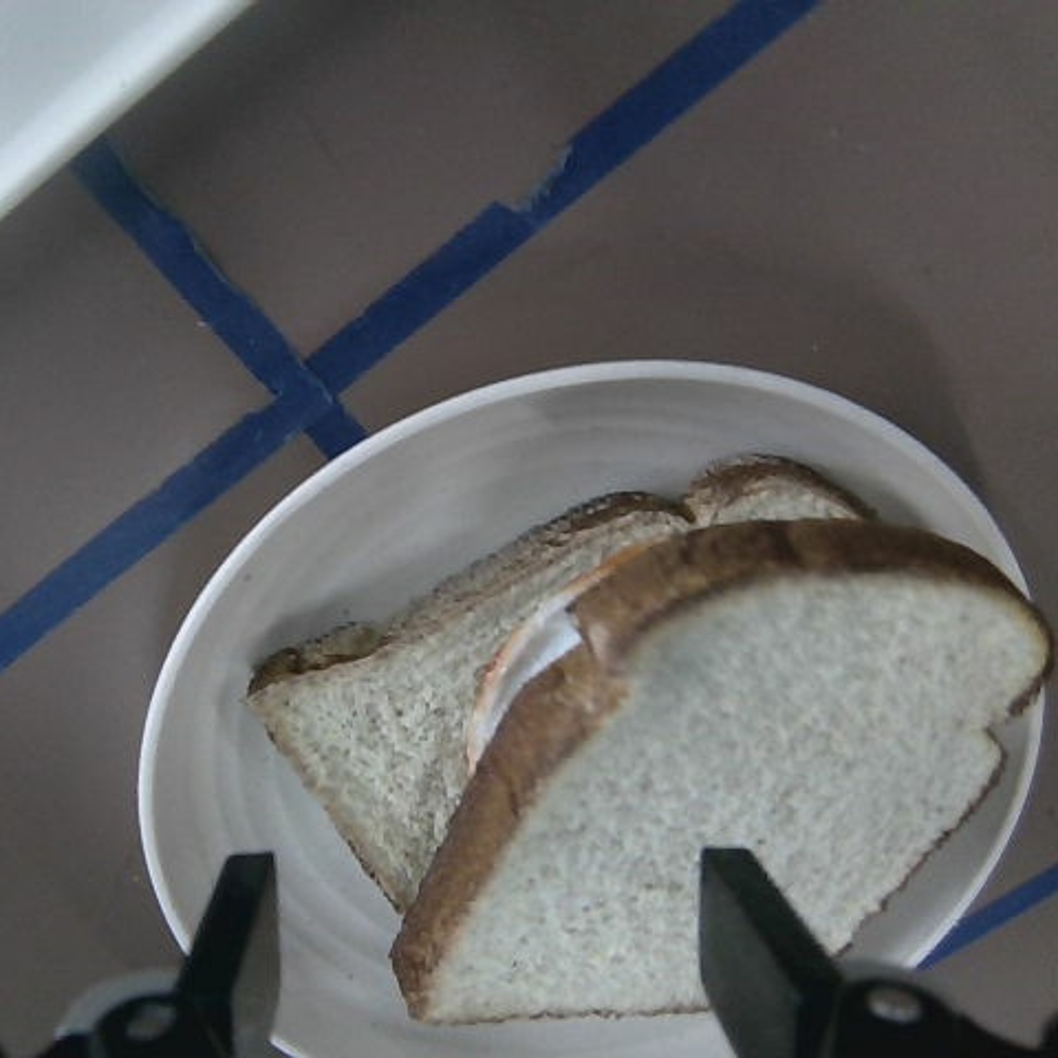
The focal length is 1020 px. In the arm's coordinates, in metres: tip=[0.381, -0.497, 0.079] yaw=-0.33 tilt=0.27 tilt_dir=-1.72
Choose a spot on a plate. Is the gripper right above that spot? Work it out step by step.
Plate: at (490, 461)
Spot straight below the gripper: (452, 707)
Gap right in the image: about 0.008 m
Gap up in the image: about 0.051 m
Image right, in the arm's axes = (cos(yaw), sin(yaw)) = (cos(-0.33), sin(-0.33)) = (0.946, -0.324)
Image up, in the arm's axes = (-sin(yaw), cos(yaw)) = (0.324, 0.946)
Move = gap right * image right + gap up * image up = 0.008 * (0.946, -0.324) + 0.051 * (0.324, 0.946) = (0.024, 0.046) m
Target = tip + move = (0.381, -0.497) + (0.024, 0.046) = (0.405, -0.451) m
Distance to move = sqrt(0.024^2 + 0.046^2) = 0.052 m
Lined up (within 0.02 m)? 0.052 >= 0.02, so no
